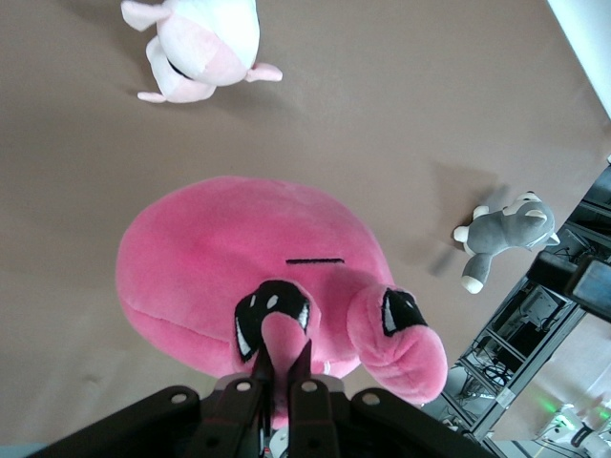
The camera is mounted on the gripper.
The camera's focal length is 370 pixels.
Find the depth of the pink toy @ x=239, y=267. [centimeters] 19.0
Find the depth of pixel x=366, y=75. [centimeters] 62.5
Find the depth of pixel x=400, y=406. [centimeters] 10.7
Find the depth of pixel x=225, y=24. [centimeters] 36.2
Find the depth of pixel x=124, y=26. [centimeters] 45.4
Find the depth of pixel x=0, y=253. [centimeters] 50.7
